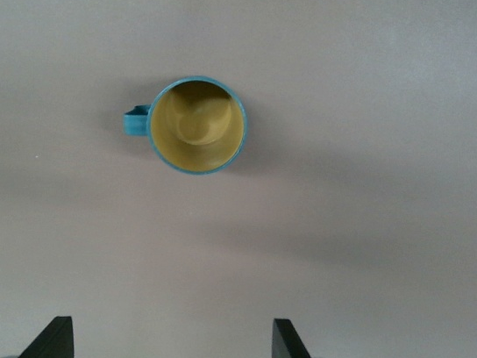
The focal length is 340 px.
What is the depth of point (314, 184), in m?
0.398
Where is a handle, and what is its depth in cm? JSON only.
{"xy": [135, 119], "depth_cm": 29.2}
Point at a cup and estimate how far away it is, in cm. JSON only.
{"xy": [193, 124], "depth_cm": 37.2}
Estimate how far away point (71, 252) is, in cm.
44.2
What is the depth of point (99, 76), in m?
0.358
